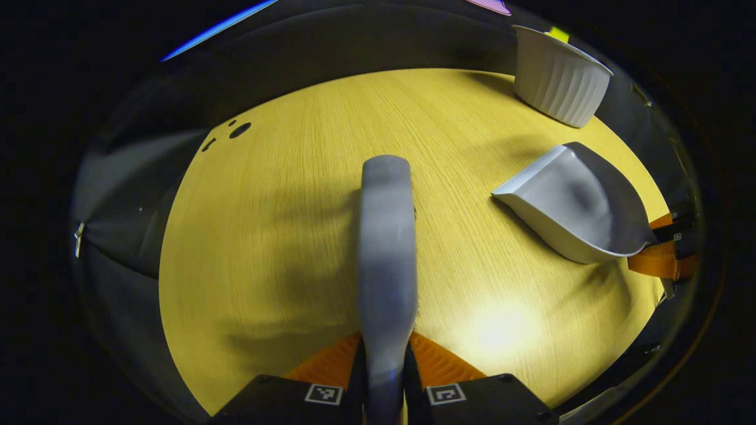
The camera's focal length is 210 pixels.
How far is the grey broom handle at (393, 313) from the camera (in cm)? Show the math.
Physical span: about 3.5 cm
Edge pixels: (359, 313), (416, 313)
Span in pixels = 416 - 359 = 57 px
Distance from the camera = focal length * physical span / span in pixels = 210 * 3.5 / 57 = 12.9 cm
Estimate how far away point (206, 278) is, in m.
0.18
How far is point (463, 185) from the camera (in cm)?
19.8
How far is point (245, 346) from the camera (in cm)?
15.2
